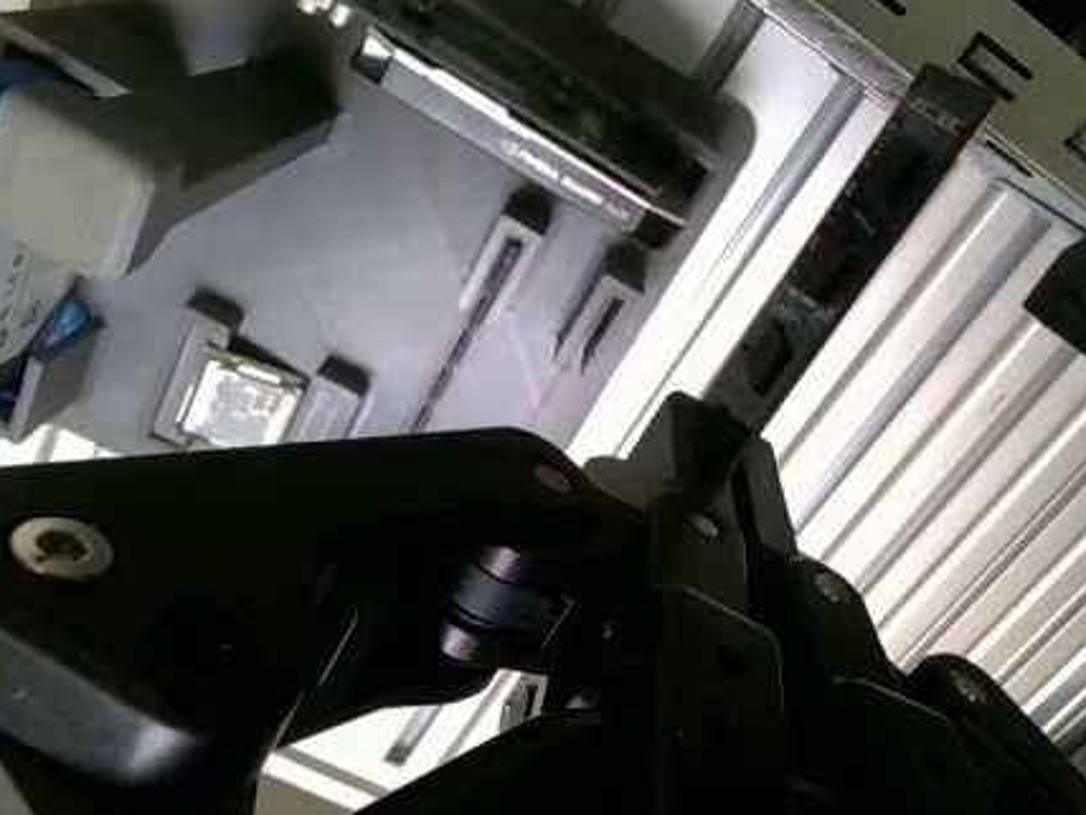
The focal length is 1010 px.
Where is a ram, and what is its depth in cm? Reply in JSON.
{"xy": [866, 224], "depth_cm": 13.7}
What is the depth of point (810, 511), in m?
0.385
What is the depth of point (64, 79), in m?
0.269
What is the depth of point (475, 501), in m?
0.100
